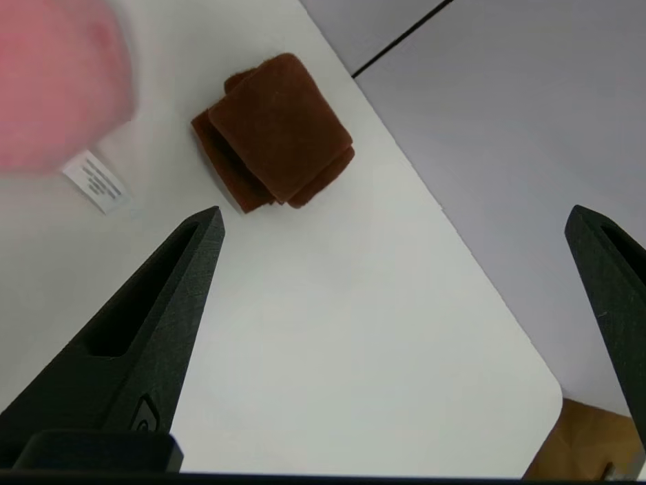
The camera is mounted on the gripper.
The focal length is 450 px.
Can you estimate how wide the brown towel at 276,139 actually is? About 3 inches.
